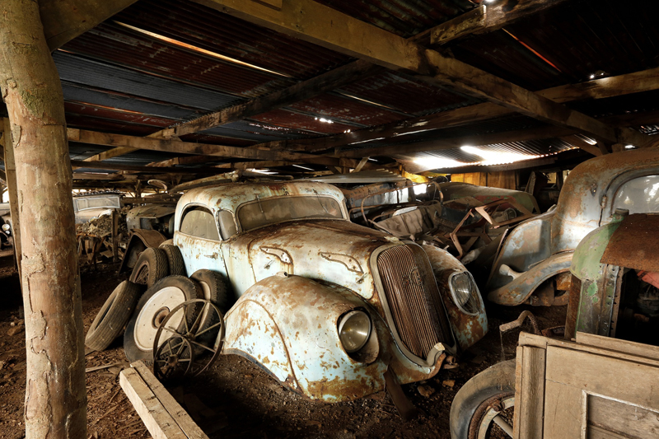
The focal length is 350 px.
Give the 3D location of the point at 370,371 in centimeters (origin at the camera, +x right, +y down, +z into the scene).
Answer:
(30, 111, 255)

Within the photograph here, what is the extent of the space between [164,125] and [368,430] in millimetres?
5395

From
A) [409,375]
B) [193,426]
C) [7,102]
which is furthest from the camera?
[409,375]

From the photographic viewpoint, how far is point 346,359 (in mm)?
2471

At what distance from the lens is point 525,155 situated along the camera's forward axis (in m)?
10.0

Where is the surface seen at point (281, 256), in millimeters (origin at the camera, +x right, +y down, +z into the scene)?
(-471, 363, 3410)

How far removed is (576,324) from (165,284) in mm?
3791

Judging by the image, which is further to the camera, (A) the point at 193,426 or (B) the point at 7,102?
(A) the point at 193,426

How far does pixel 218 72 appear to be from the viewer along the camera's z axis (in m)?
3.65

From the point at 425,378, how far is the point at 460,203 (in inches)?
212

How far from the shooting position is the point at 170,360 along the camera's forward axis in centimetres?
343

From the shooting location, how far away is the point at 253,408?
2.92 meters

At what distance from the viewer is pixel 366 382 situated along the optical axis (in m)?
2.52

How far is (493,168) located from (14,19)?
1173cm

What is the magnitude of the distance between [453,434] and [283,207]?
9.58 ft

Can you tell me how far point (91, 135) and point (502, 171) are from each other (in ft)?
36.0

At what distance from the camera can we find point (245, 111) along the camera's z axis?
15.1 feet

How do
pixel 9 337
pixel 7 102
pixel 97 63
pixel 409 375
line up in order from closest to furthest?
pixel 7 102 < pixel 409 375 < pixel 97 63 < pixel 9 337

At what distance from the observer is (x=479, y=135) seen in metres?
7.06

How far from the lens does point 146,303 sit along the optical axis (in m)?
3.93

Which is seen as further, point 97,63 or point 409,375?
point 97,63

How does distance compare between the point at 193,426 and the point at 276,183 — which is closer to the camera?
the point at 193,426

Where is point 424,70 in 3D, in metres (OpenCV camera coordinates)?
(0.82, -1.28, 2.99)
